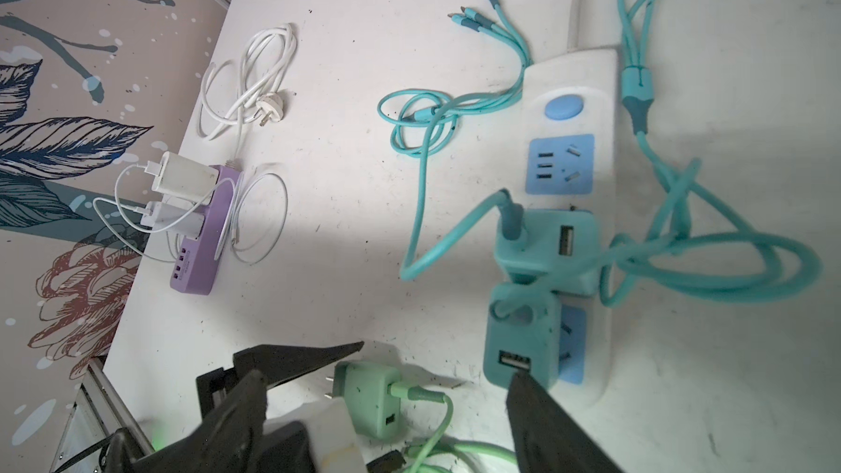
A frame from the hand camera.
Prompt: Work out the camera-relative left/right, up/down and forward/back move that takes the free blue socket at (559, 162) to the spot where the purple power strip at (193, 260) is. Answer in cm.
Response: Left 34.2 cm, then down 8.7 cm, then forward 21.0 cm.

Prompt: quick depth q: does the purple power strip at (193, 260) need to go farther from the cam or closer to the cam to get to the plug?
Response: Closer.

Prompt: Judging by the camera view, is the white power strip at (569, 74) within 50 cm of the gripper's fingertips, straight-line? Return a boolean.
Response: True

